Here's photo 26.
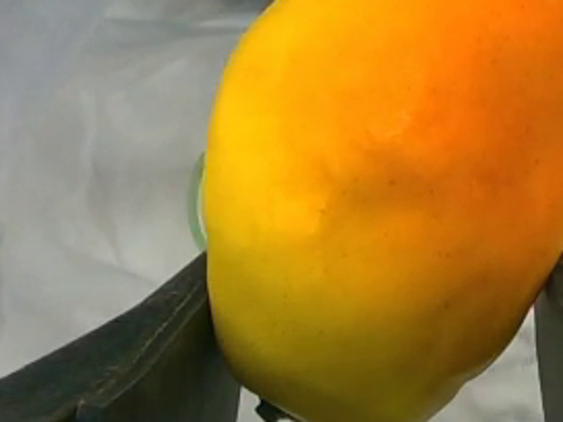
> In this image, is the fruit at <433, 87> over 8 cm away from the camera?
yes
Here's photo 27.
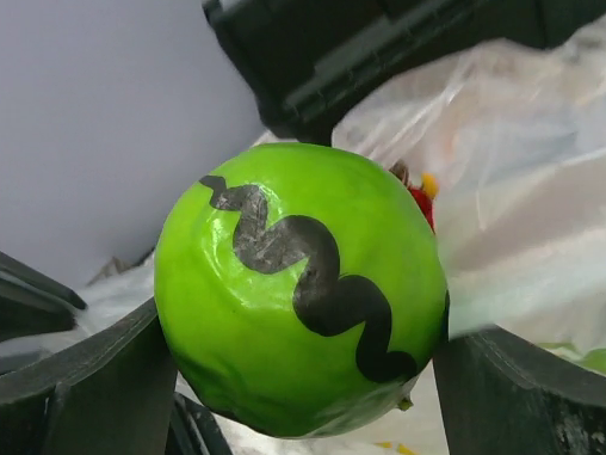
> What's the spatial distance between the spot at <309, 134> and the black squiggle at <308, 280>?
approx. 33.8 cm
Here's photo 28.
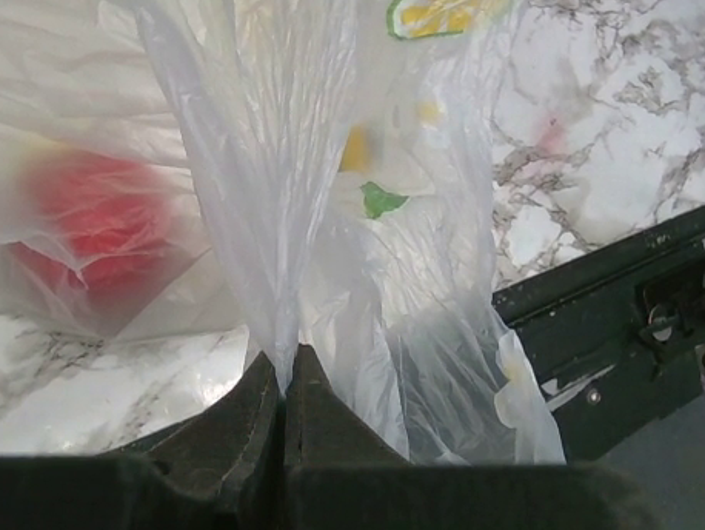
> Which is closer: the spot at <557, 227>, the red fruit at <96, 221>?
the red fruit at <96, 221>
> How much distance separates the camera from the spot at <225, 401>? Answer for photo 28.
approx. 10.1 cm
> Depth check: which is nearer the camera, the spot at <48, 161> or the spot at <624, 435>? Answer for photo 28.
the spot at <48, 161>
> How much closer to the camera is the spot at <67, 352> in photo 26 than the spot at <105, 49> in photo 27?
45.0 cm
